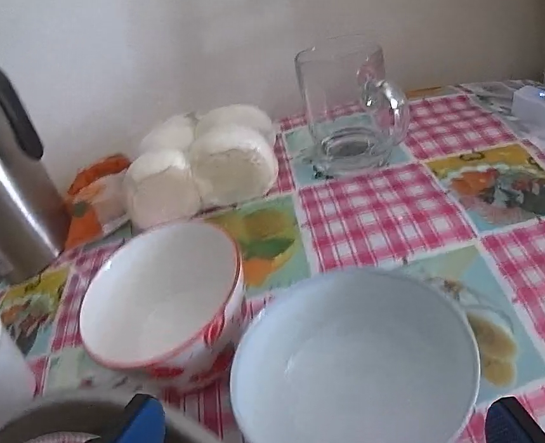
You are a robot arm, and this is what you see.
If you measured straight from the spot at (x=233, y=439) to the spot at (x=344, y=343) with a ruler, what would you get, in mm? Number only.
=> 87
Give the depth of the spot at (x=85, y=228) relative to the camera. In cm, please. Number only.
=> 38.3
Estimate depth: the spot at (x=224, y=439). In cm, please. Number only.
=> 20.3
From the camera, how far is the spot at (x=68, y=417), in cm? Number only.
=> 16.9
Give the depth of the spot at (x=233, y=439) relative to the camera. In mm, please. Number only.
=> 201
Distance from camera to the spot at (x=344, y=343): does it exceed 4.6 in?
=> yes
